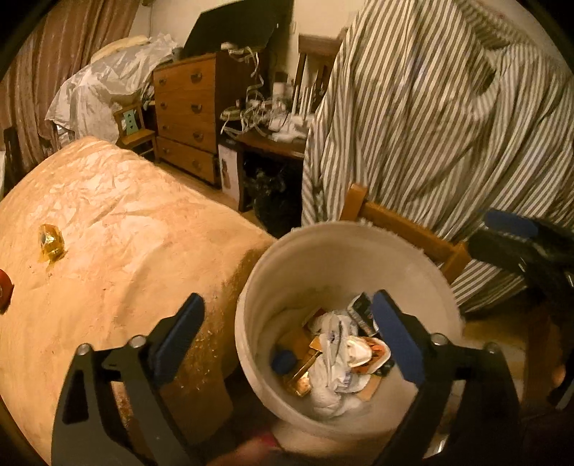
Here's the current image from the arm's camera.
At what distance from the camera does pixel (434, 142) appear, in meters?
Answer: 0.486
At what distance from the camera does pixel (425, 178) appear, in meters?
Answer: 0.545
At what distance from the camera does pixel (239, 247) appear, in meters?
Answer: 0.278
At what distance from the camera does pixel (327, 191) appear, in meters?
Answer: 0.699
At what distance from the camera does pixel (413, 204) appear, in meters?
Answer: 0.604
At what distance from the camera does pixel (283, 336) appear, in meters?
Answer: 0.324
